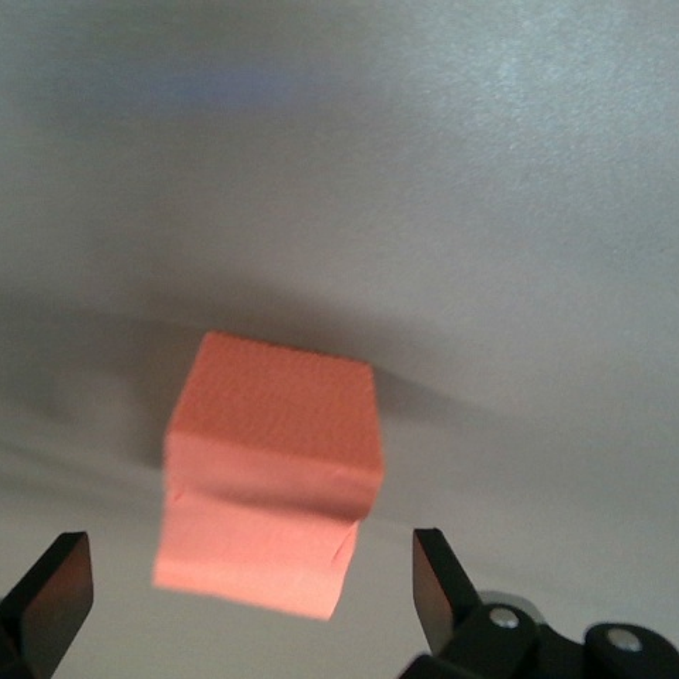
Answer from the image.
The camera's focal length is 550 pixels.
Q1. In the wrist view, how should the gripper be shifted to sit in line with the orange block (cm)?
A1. Right: 0.6 cm, up: 2.6 cm.

